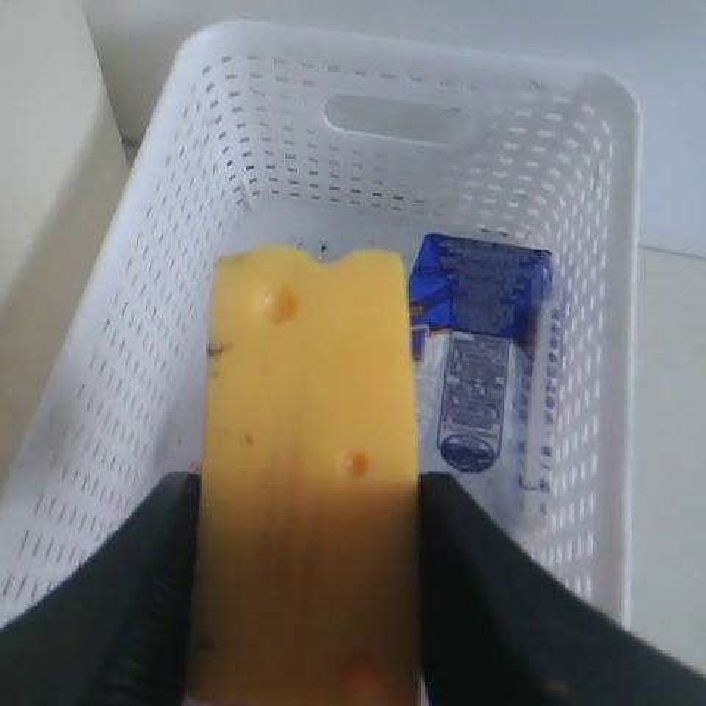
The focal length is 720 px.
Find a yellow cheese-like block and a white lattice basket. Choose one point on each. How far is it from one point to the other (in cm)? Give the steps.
Yellow cheese-like block: at (306, 443), depth ≈ 10.3 cm
White lattice basket: at (278, 88), depth ≈ 25.8 cm
Gap in the image plane ≈ 10.1 cm
Depth gap = 25.8 − 10.3 = 15.5 cm
Straight-line distance = √(gap in the image plane² + depth gap²) = √(10.1² + 15.5²) = 18.5 cm
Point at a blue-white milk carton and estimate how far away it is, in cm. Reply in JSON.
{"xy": [481, 355], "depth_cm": 22.5}
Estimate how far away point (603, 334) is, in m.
0.196
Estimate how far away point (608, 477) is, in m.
0.177
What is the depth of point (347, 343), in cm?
11.0
